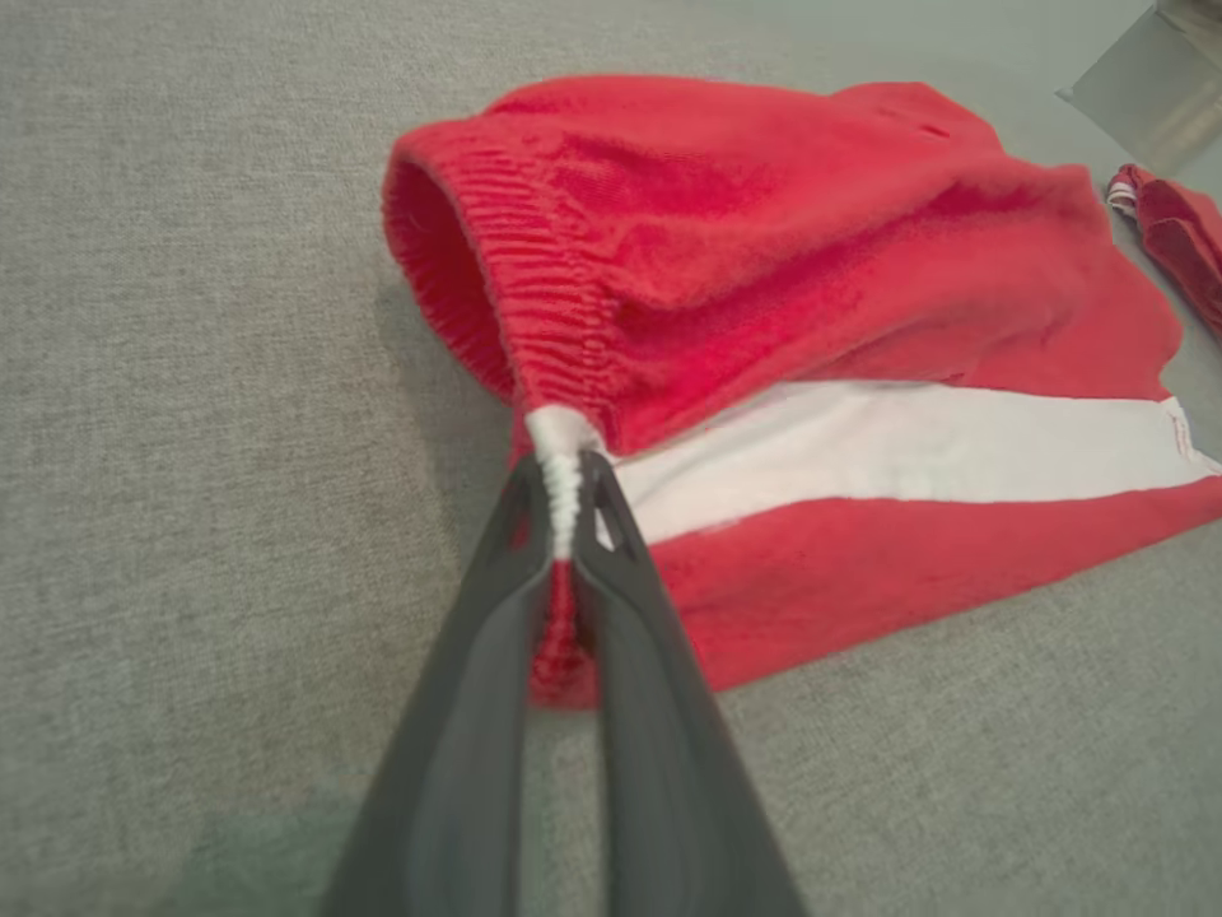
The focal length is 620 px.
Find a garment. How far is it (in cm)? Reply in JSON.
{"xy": [777, 297], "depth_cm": 12.7}
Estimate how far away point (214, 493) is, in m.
0.12
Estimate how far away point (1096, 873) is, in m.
0.15
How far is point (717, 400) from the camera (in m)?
0.12
